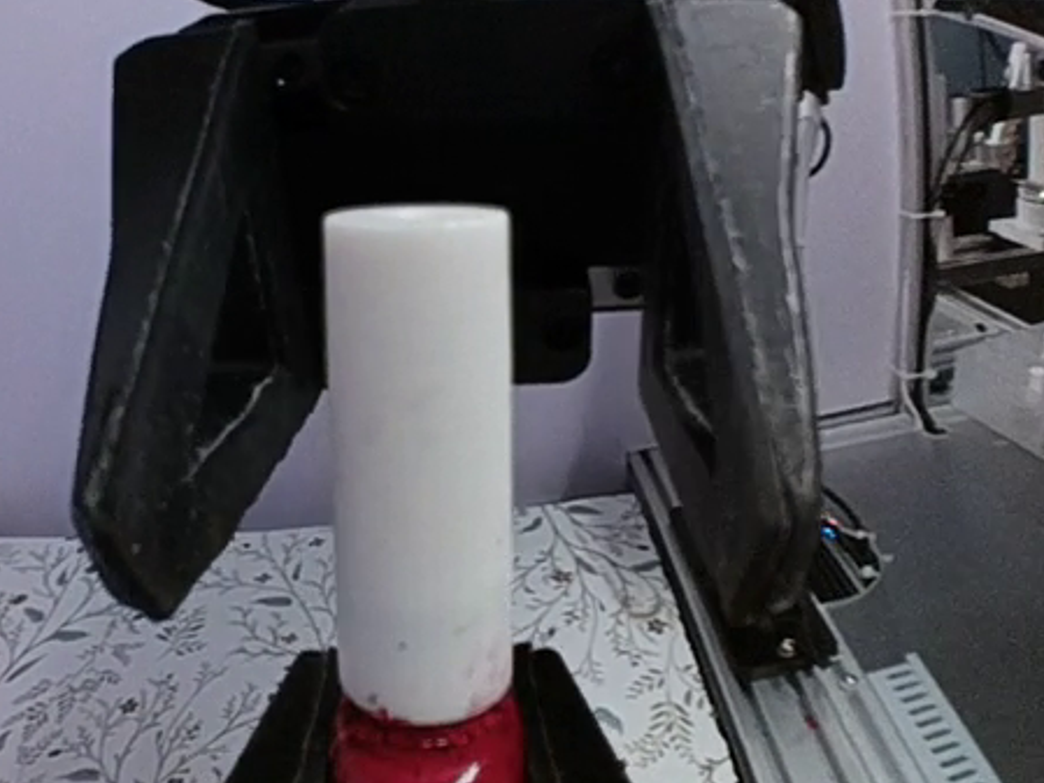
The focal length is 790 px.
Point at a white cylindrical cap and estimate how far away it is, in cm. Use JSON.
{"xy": [417, 275], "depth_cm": 5.7}
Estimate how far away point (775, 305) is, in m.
0.07
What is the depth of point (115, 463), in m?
0.07
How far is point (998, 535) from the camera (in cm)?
47.2
